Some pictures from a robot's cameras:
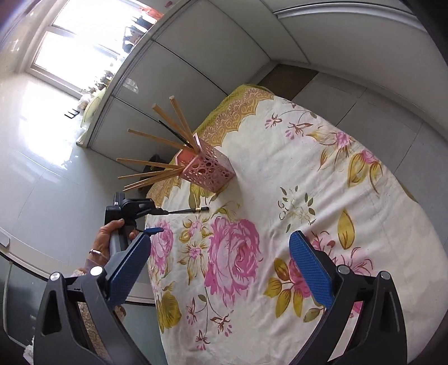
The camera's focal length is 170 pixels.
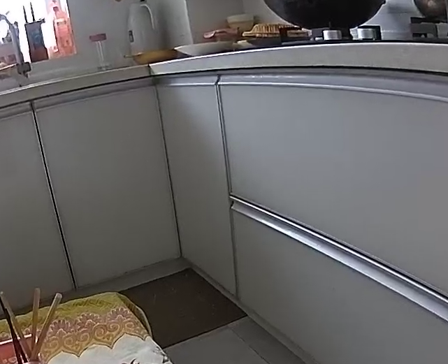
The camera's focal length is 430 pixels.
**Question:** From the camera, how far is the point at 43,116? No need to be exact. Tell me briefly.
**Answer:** Estimated at 123 centimetres.

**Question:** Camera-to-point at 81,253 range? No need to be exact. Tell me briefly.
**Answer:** About 137 centimetres.

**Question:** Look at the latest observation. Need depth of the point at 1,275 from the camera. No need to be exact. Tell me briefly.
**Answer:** Depth: 123 centimetres.

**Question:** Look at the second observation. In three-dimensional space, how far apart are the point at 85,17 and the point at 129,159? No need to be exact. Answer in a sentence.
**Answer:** The distance is about 80 centimetres.

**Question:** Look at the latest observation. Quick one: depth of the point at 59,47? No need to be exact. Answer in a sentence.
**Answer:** It's roughly 174 centimetres from the lens.

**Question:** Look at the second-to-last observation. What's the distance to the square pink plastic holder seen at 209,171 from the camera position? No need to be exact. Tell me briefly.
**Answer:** Roughly 35 centimetres from the viewpoint.

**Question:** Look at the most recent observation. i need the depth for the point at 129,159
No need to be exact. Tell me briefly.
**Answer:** Around 140 centimetres.

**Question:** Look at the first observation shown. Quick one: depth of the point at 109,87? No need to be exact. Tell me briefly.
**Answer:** Roughly 73 centimetres from the viewpoint.

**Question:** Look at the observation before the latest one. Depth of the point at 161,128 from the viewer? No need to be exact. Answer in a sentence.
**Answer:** It's 103 centimetres away.

